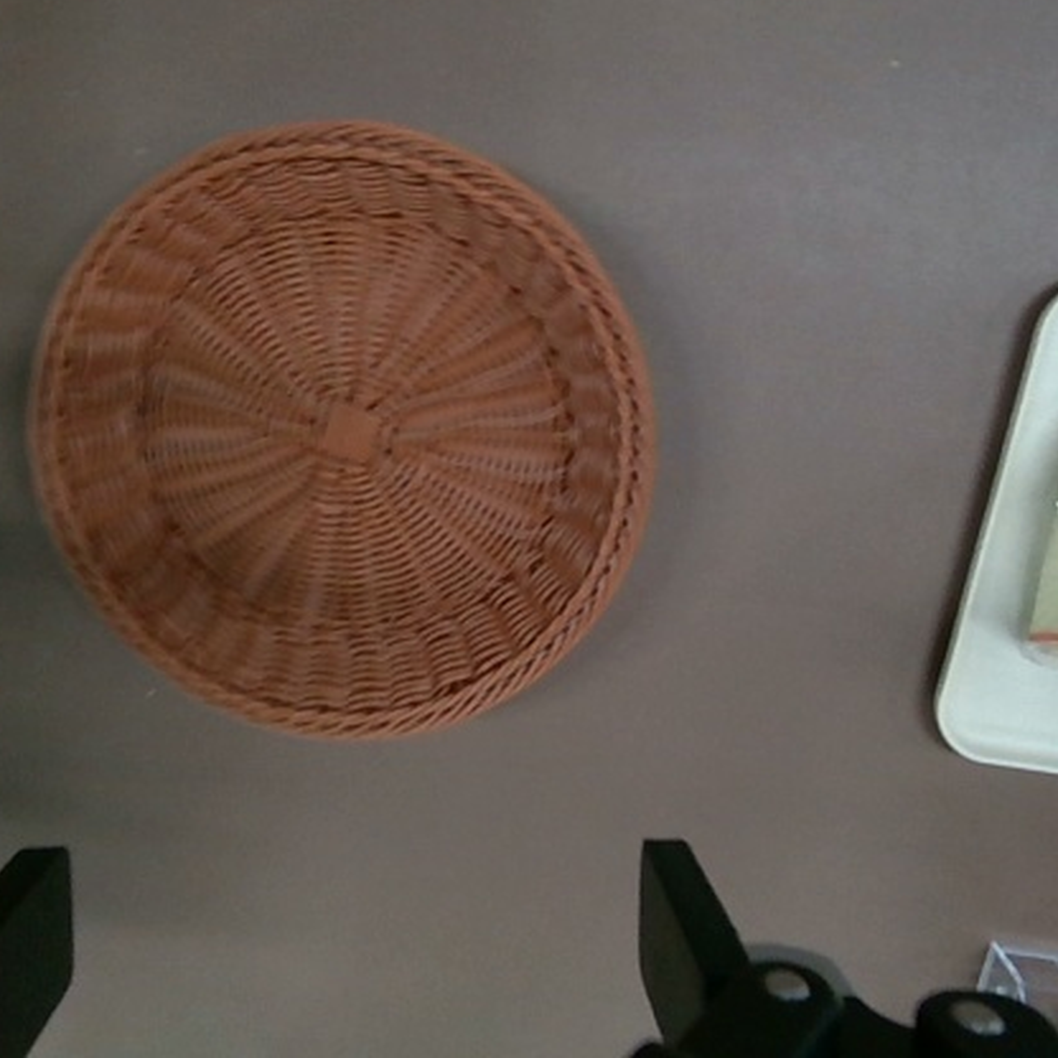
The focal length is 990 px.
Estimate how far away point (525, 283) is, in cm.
47.0
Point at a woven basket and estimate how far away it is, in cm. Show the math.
Location: (347, 436)
Edges: (183, 162), (505, 698)
Apparent size = sqrt((505 - 183)^2 + (698 - 162)^2) = 625 px
Physical size: about 29.1 cm
Distance from the camera = focal length * physical size / apparent size = 990 * 29.1 / 625 = 46.1 cm
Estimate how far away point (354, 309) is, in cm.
48.6
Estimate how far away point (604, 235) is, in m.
0.49
